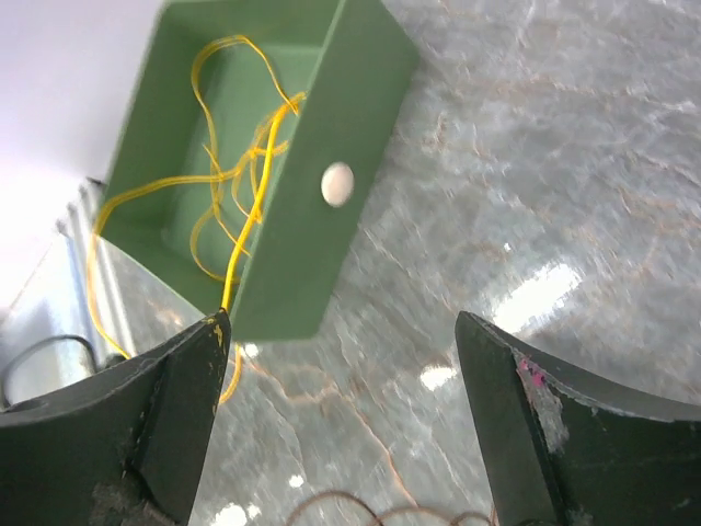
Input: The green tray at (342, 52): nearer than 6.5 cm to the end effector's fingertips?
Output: No
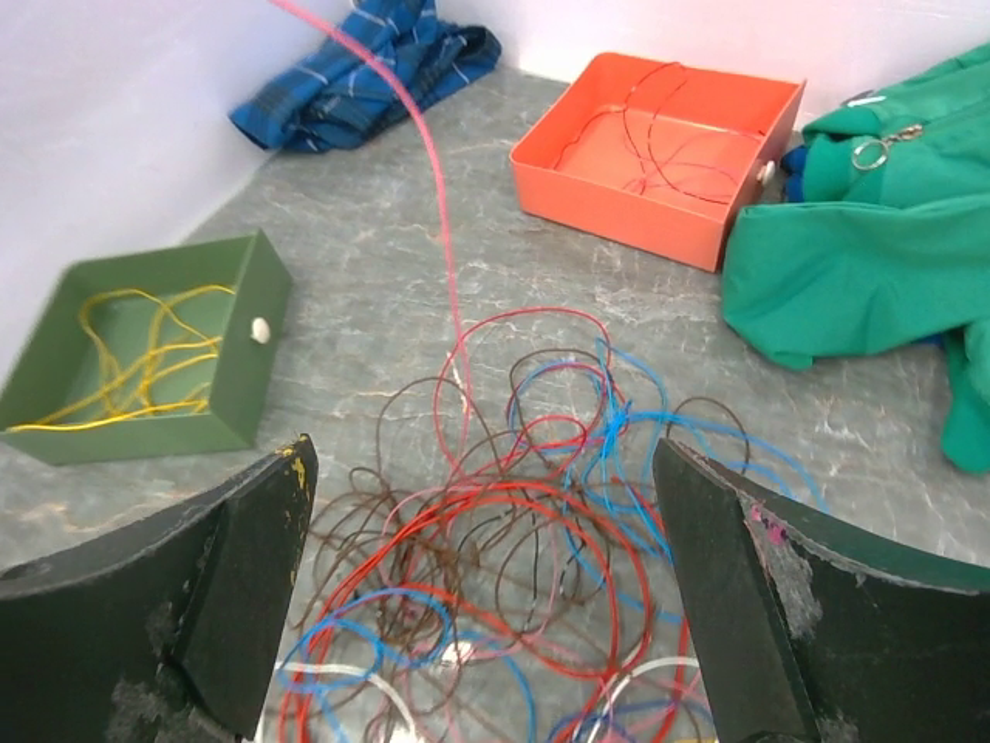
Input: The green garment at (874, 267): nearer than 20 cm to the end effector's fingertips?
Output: No
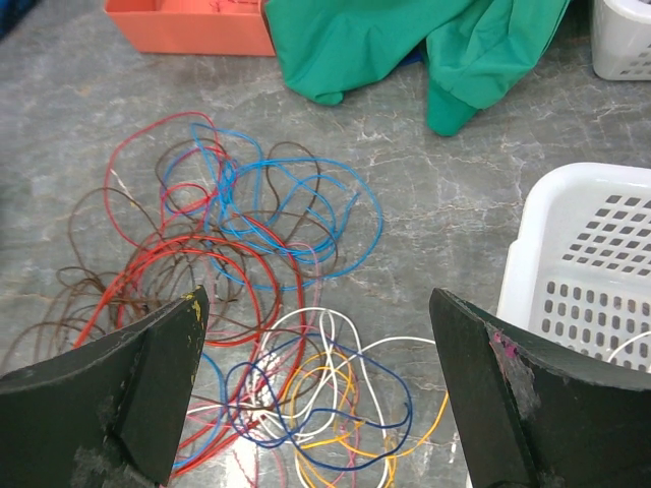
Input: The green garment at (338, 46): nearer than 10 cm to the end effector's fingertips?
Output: No
